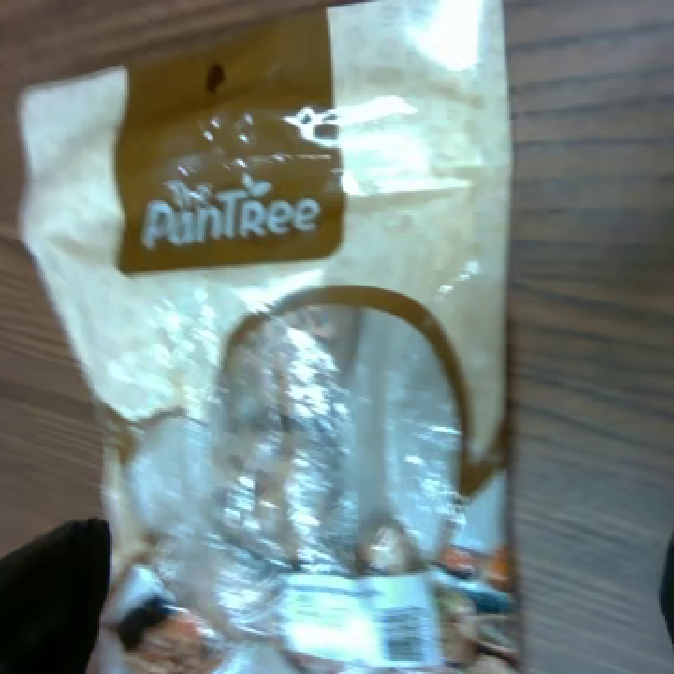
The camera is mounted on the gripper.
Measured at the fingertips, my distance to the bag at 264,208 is 110 mm.
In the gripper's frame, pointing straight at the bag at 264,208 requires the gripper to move up.
